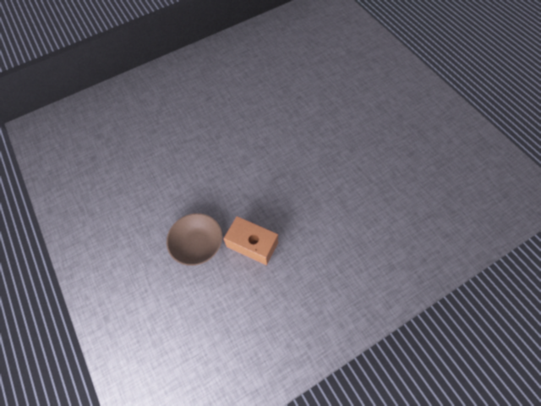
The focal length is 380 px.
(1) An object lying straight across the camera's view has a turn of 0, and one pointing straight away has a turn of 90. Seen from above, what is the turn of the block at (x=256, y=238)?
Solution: 26 deg
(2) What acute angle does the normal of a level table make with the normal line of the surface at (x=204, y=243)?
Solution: 0 deg
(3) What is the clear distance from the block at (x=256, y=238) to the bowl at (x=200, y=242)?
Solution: 7 millimetres
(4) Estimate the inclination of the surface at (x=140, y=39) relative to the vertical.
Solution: 0 deg
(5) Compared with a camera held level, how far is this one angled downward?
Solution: 63 deg
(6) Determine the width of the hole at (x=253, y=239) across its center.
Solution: 24 millimetres
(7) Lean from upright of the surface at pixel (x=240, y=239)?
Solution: 89 deg
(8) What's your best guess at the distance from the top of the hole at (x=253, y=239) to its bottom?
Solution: 34 millimetres
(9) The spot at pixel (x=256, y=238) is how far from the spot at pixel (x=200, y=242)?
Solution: 133 millimetres
